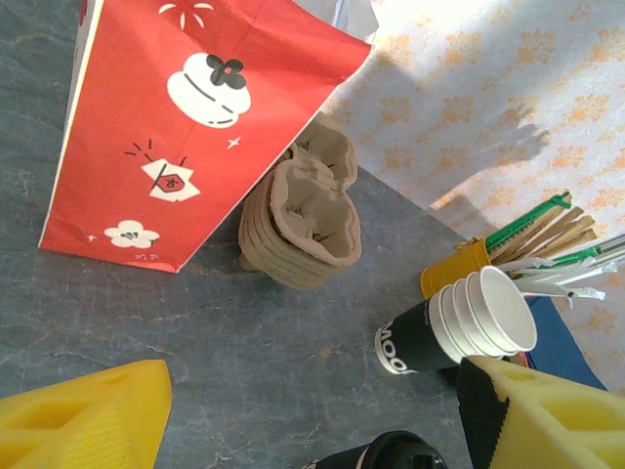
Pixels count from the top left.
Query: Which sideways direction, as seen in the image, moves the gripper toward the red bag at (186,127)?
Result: left
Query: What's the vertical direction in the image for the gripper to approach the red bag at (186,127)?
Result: up
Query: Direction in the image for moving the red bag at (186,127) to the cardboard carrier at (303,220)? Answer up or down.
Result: down
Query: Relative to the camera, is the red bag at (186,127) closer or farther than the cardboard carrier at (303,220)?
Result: closer
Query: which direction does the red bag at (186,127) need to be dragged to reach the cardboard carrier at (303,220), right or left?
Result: right
